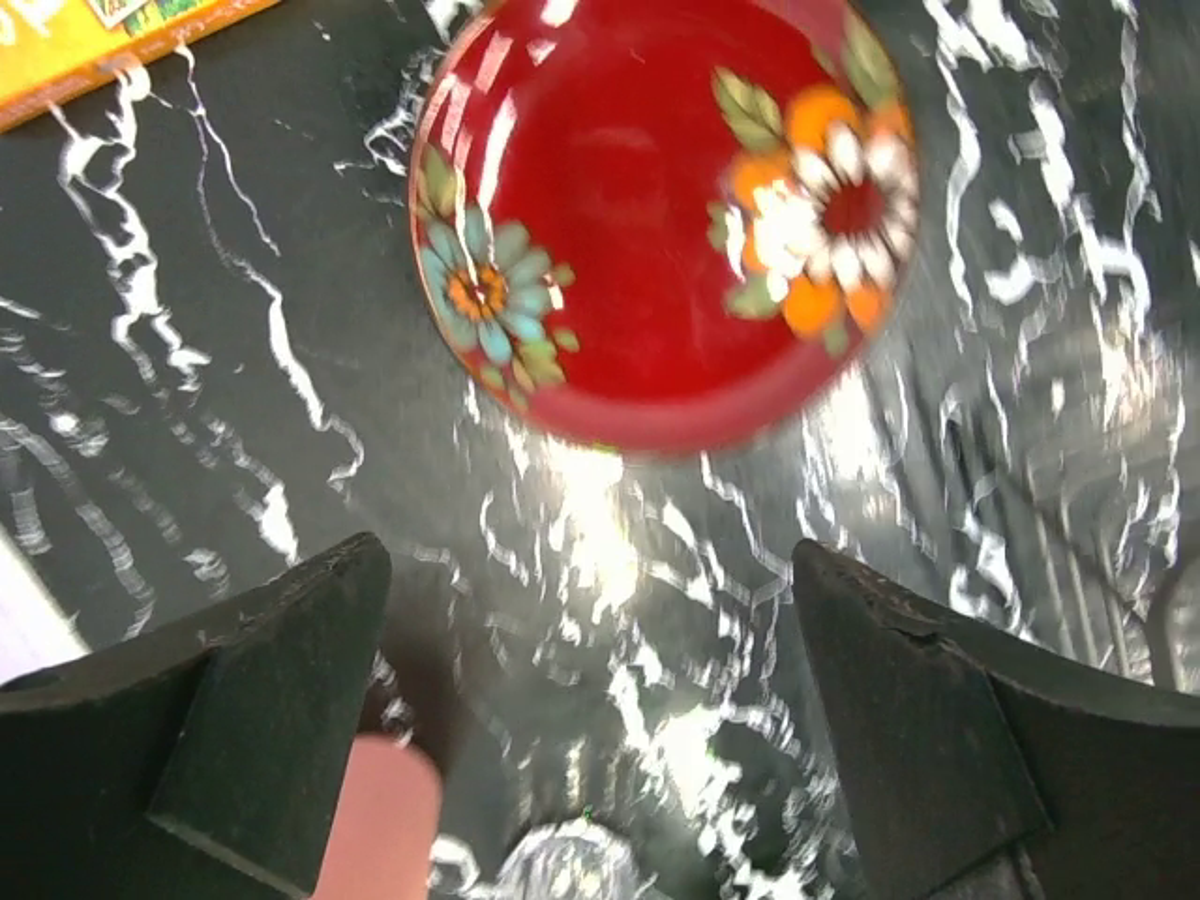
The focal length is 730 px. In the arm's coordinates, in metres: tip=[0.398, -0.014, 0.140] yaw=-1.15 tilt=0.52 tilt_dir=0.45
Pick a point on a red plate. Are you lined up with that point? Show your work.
Red plate: at (664, 192)
Where the gripper would land: (602, 406)
Error right in the image ≈ 0.019 m
Error up in the image ≈ 0.070 m
Image right, in the arm's axes = (cos(yaw), sin(yaw)) = (cos(-1.15), sin(-1.15)) = (0.408, -0.913)
Image up, in the arm's axes = (-sin(yaw), cos(yaw)) = (0.913, 0.408)
Move = error right * image right + error up * image up = 0.019 * (0.408, -0.913) + 0.070 * (0.913, 0.408) = (0.072, 0.011) m
New position = tip + move = (0.398, -0.014) + (0.072, 0.011) = (0.470, -0.003) m
Length of the move = sqrt(0.072^2 + 0.011^2) = 0.073 m
Lined up (within 0.02 m)? 0.073 >= 0.02, so no
